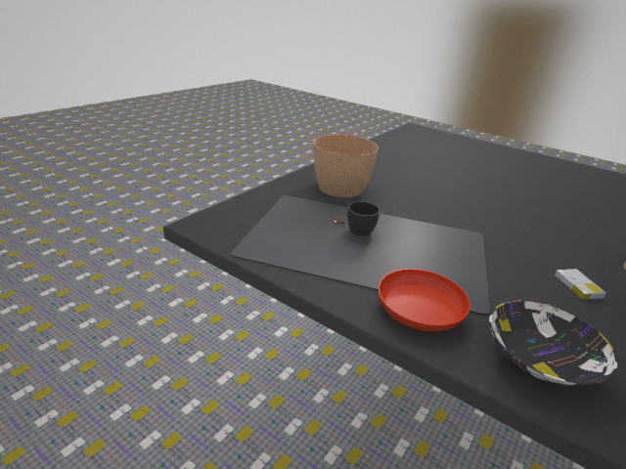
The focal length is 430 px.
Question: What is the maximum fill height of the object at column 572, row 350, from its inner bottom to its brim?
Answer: 2.7 cm

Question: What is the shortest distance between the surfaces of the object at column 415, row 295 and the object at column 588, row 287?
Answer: 19.3 cm

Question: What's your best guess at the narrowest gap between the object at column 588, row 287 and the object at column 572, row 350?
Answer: 10.6 cm

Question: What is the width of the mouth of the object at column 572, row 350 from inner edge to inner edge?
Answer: 13.1 cm

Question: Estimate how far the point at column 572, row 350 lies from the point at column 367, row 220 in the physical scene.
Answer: 33.9 cm

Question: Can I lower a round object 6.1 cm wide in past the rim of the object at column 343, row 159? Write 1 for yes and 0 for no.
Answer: 1

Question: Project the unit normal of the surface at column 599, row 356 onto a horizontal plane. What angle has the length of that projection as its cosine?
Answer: 42°

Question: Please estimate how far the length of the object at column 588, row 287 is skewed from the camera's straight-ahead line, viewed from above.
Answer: 13°

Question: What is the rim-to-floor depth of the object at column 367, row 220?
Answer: 3.6 cm

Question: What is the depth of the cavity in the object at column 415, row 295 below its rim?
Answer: 2.0 cm

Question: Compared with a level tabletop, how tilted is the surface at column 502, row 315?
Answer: 52°

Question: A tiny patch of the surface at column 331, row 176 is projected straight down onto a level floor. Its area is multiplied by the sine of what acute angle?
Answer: 11°

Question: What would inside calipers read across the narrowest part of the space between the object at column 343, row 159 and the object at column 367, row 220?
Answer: 10.0 cm

